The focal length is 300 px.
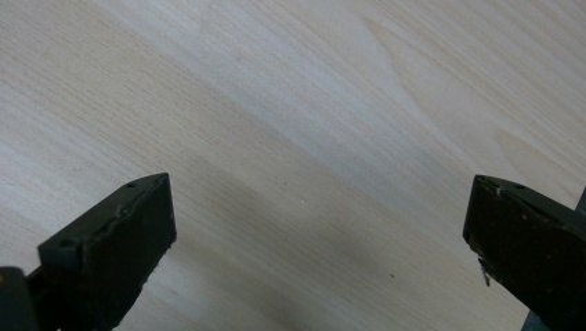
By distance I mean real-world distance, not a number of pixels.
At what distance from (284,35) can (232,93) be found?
36 millimetres

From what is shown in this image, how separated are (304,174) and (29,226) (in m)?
0.106

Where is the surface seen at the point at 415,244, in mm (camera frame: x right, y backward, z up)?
(57, -137, -36)

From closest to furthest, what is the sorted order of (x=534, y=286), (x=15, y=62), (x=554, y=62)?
(x=534, y=286)
(x=15, y=62)
(x=554, y=62)

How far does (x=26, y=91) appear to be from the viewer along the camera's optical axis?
11.2 cm

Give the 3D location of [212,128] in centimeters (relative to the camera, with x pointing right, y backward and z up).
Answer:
(-3.3, -12.6, 1.6)

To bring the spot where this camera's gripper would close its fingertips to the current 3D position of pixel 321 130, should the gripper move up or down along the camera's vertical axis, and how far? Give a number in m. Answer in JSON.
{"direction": "up", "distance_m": 0.024}

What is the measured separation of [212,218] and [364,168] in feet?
0.229

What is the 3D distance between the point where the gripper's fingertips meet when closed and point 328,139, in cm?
3.1

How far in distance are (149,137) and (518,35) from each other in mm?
192

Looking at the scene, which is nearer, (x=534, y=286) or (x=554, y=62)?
(x=534, y=286)

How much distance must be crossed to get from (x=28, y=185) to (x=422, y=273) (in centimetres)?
16.5

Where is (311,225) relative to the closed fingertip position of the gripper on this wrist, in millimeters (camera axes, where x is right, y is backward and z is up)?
(0, -17, -17)

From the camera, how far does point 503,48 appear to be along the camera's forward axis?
156 mm

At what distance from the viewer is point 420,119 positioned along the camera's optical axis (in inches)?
5.66

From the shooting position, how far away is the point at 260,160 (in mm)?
128

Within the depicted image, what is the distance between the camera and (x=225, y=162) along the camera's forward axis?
0.125 m

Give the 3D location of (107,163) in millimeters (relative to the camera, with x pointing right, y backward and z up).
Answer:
(-72, -117, 1)

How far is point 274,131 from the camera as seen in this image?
13.0 cm

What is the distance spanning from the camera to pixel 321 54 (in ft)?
0.451

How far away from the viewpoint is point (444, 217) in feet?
0.463

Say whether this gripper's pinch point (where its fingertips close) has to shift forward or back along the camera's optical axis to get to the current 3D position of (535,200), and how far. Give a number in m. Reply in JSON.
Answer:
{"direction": "back", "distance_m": 0.042}

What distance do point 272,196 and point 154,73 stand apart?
0.232 feet

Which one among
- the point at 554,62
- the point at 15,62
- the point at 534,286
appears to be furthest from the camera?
the point at 554,62

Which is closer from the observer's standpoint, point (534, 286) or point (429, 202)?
point (534, 286)

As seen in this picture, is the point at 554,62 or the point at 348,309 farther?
the point at 554,62

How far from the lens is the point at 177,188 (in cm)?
12.1
